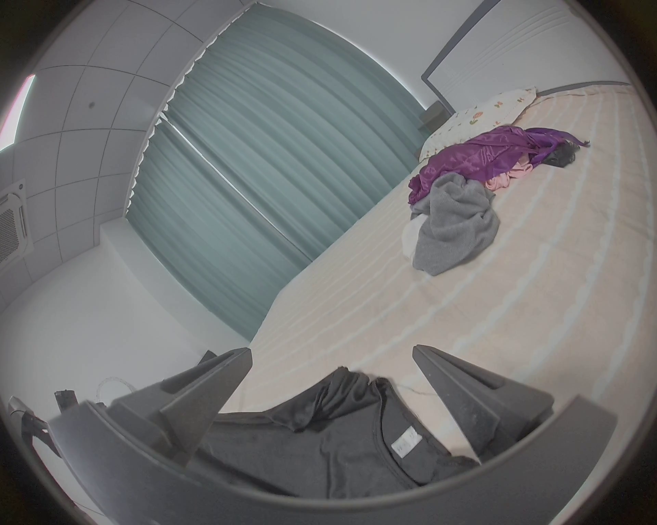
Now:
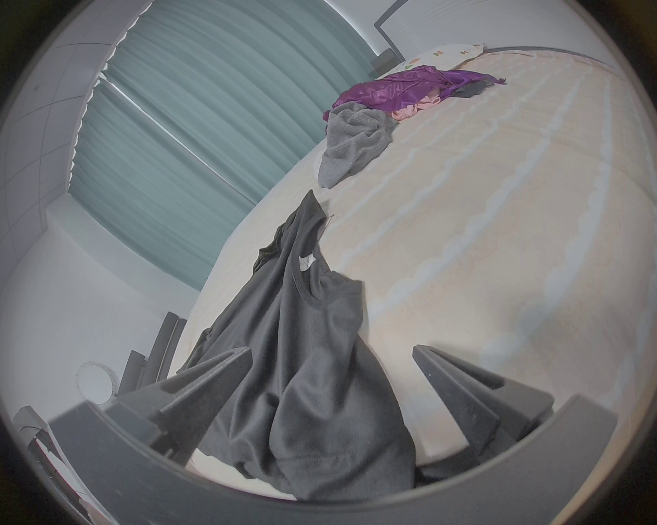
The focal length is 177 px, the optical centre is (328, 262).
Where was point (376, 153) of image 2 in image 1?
[490, 239]
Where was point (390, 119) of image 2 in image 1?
[487, 191]
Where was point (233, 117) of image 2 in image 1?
[293, 175]
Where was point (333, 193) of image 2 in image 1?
[444, 287]
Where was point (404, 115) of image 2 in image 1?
[498, 184]
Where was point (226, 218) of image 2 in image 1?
[280, 271]
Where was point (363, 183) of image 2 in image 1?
[487, 282]
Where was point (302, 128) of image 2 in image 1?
[360, 187]
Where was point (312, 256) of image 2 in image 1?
hidden
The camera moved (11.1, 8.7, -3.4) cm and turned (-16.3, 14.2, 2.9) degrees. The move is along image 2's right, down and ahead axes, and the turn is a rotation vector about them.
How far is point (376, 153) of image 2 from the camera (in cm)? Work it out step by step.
Same point in image 1: (490, 239)
Lens distortion: too large to triangulate
Depth by eye ~ 29.8 cm
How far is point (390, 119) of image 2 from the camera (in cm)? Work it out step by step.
Same point in image 1: (487, 191)
Lens distortion: too large to triangulate
Depth by eye ~ 34.2 cm
